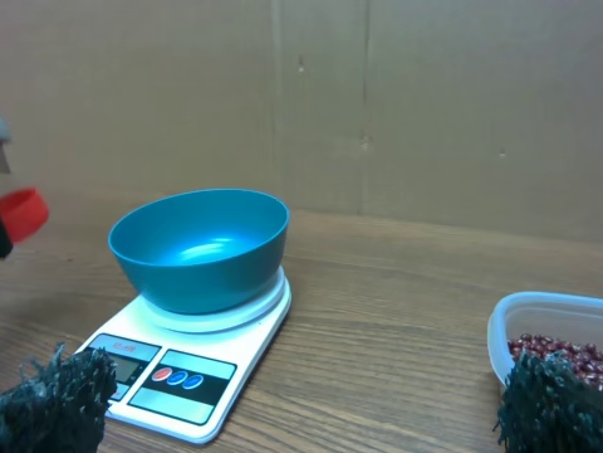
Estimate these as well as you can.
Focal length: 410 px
<question>Find: distance between gripper tips and the bowl at (197, 243). No need to be exact.</question>
<answer>388 mm</answer>
<question>left or right of the jaws: the scale at (186, 356)</question>
<answer>left</answer>
<question>The scale at (186, 356) — depth? No need to be exact.</question>
<answer>339 mm</answer>
